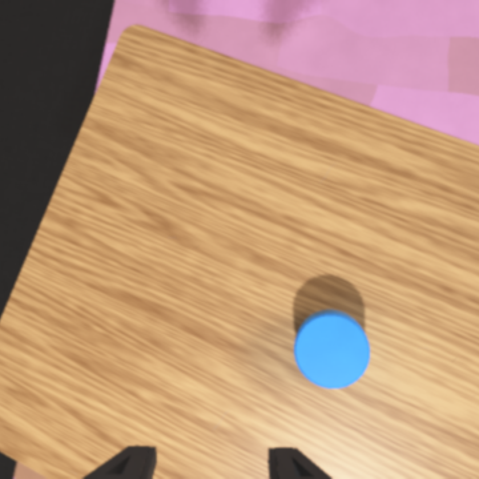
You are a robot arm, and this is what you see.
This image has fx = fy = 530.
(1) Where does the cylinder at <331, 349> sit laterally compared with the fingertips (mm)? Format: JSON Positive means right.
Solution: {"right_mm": 57}
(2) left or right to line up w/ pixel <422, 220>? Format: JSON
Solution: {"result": "right"}
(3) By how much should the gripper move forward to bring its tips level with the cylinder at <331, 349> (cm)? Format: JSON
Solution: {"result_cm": 16.1}
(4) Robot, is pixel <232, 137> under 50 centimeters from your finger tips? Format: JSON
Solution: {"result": true}
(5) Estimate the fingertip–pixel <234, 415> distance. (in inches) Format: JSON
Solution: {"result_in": 8.3}
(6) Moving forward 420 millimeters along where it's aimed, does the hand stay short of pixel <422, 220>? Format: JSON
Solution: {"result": false}
